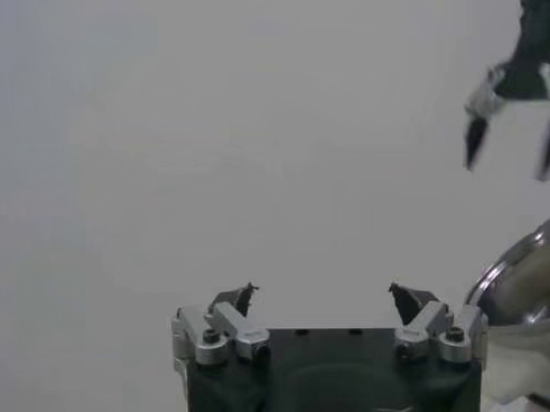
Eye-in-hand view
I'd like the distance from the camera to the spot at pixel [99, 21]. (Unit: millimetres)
727 millimetres
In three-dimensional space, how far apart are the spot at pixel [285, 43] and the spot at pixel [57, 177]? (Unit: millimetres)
488 millimetres
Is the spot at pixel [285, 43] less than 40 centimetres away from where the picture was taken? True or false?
False
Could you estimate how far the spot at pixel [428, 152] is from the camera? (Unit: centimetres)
65.8 centimetres
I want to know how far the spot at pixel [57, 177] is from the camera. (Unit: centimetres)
68.9 centimetres
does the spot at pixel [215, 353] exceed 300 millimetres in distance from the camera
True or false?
False
